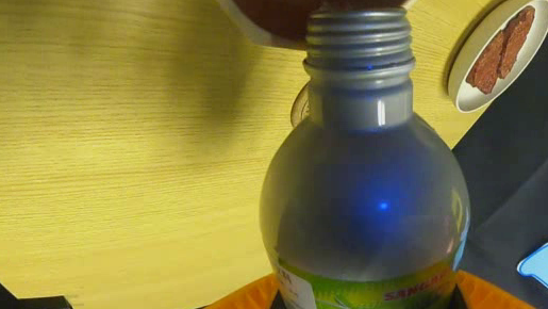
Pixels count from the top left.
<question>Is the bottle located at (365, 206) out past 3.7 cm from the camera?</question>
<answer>Yes</answer>
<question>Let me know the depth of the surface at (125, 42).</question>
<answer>17.3 cm</answer>
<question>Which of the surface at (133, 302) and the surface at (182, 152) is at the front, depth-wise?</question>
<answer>The surface at (182, 152)</answer>
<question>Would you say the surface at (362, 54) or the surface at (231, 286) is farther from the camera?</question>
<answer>The surface at (231, 286)</answer>
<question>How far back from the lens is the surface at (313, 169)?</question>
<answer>8.4 cm</answer>
